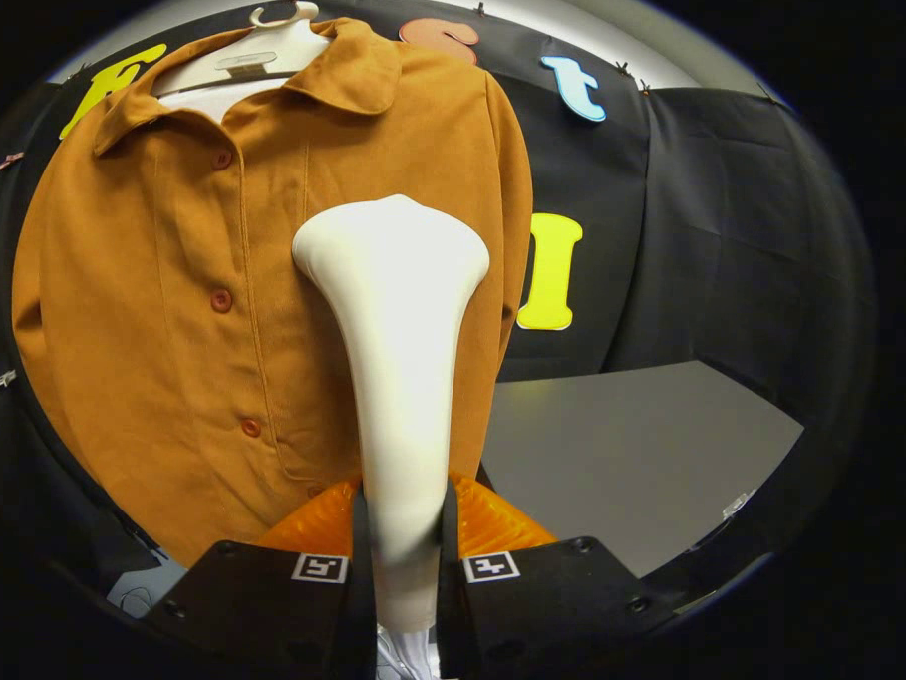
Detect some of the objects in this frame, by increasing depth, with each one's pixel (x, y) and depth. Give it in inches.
- brown button shirt: [167, 328], 6.6 in
- yellow letter: [555, 236], 26.9 in

